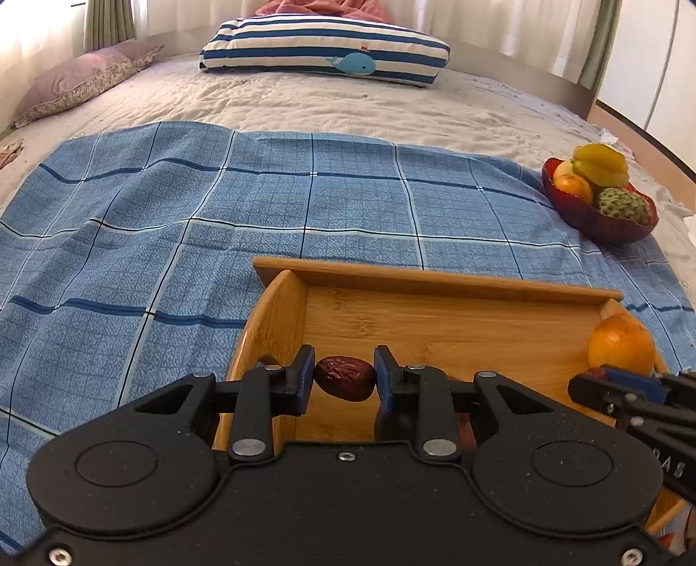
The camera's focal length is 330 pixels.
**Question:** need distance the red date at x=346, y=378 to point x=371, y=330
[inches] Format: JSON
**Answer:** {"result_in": 4.0}

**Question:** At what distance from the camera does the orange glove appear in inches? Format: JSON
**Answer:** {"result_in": null}

